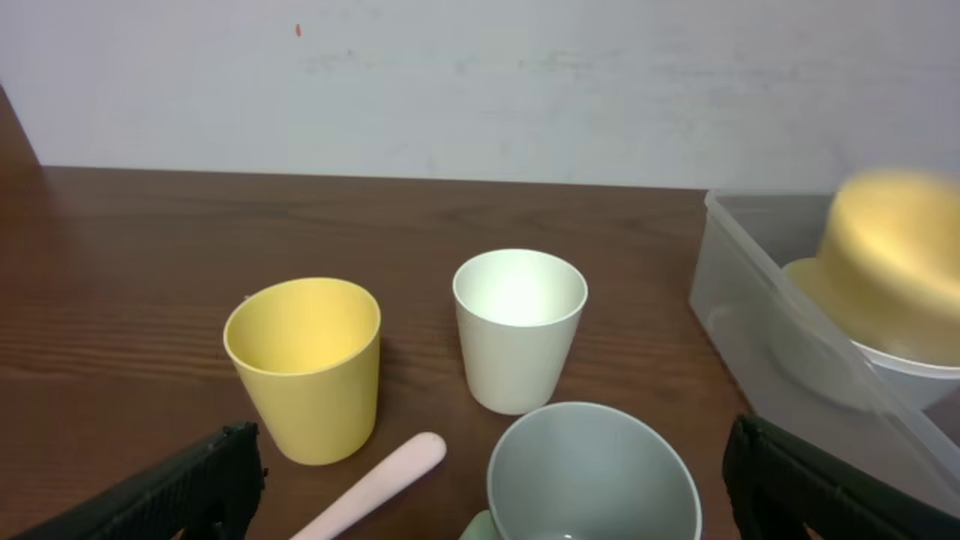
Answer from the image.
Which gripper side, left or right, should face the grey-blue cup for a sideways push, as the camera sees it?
Right.
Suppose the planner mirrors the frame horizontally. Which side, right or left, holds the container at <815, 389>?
Left.
